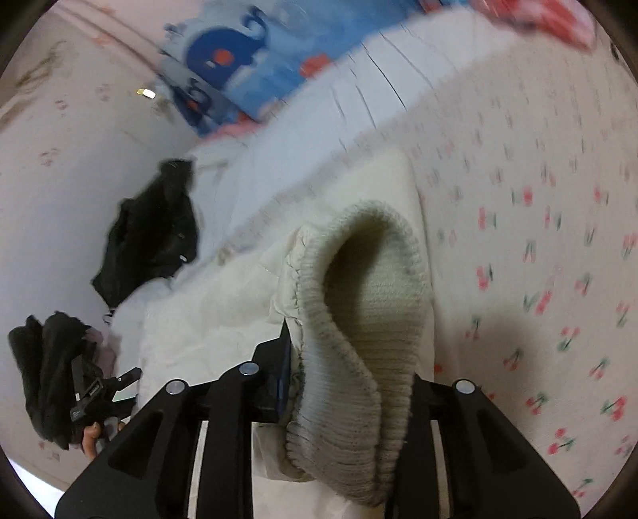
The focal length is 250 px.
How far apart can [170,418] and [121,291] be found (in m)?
0.72

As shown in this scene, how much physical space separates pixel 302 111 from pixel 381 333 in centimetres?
54.6

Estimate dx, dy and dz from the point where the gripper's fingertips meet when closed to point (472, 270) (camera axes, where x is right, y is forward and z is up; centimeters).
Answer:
(9.8, 0.7, 3.1)

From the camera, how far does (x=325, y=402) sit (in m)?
0.07

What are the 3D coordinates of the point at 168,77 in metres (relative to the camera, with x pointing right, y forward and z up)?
(-0.532, 0.550, 0.648)

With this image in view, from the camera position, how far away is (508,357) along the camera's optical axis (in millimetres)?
96

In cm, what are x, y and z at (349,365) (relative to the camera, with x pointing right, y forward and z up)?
(0.9, 6.7, -3.0)

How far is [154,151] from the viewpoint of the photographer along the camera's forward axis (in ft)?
3.03

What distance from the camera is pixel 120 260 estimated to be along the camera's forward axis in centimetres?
49.5

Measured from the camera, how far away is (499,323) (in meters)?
0.11

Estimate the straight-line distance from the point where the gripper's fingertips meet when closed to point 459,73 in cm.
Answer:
36.5

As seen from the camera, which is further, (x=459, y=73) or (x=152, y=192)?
(x=152, y=192)

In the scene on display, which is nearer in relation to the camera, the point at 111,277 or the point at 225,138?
the point at 111,277

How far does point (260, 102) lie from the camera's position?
1.960 feet

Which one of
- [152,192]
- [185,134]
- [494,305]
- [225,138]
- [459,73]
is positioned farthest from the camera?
[185,134]

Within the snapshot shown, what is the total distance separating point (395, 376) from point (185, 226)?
632 millimetres

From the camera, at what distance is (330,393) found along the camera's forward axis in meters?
0.07

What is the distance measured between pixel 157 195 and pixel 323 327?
638 mm

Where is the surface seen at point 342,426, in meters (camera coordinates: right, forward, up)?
(0.007, 0.065, -0.053)

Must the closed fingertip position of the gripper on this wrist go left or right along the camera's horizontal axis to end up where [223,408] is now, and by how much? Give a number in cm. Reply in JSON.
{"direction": "left", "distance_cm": 3.0}

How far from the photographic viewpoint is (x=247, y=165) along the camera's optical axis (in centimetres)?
54.5

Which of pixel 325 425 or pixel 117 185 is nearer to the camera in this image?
pixel 325 425

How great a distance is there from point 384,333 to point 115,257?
29.01 inches

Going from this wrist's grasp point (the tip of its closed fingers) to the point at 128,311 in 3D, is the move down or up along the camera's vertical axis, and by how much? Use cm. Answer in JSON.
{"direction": "down", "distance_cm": 9.8}

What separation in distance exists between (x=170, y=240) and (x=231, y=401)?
621mm

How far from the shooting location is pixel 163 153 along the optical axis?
931 mm

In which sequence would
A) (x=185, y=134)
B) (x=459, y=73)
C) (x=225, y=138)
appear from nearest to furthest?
(x=459, y=73), (x=225, y=138), (x=185, y=134)
